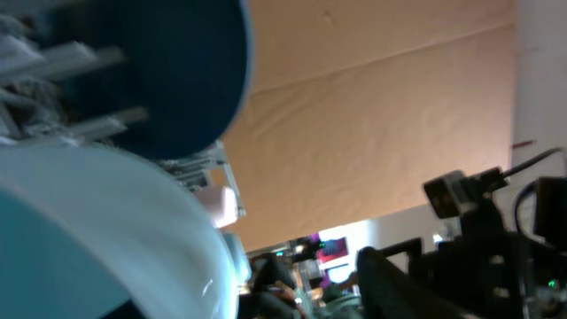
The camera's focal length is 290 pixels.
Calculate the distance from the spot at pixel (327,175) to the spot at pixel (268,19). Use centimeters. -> 38.6 centimeters
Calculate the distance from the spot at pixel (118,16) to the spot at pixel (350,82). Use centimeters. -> 49.8 centimeters
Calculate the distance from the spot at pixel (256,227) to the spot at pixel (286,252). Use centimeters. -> 162.5 centimeters
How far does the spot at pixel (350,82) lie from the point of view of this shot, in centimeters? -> 65.2 centimeters
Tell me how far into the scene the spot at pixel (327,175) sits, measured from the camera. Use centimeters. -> 73.8 centimeters
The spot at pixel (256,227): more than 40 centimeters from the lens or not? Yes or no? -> yes
